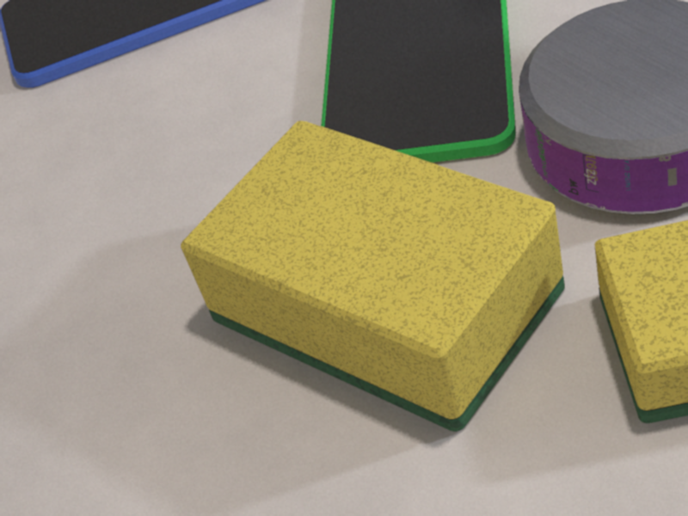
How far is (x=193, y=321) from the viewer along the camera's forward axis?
0.450 meters

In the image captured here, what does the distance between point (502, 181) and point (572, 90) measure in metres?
0.046

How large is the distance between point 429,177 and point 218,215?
7.3 cm

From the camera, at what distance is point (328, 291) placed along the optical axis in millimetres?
390

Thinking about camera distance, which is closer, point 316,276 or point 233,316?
point 316,276

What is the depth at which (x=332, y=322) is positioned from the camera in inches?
15.35

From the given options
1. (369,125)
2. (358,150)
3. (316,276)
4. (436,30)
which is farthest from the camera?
(436,30)

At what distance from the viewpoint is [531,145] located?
45.0cm

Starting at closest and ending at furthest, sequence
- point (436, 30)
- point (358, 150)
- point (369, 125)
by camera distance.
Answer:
point (358, 150), point (369, 125), point (436, 30)

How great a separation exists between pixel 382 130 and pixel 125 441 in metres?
0.156

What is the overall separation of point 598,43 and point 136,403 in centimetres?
20.8

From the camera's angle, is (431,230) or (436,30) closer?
(431,230)

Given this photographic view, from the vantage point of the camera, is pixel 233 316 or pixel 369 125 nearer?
pixel 233 316

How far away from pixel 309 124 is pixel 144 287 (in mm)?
87

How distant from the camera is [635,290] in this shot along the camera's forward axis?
0.381 metres

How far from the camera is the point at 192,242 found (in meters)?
0.418

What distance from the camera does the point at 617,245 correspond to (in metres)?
0.394

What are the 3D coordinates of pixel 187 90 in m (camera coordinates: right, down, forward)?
(-0.068, -0.072, 0.544)

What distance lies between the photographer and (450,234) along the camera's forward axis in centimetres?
39.6

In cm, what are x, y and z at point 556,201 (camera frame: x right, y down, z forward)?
(7.7, -2.0, 45.2)

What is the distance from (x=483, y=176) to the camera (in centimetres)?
46.9

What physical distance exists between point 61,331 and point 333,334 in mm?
120

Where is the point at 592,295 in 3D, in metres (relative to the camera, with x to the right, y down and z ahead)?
(0.083, 0.013, 0.420)
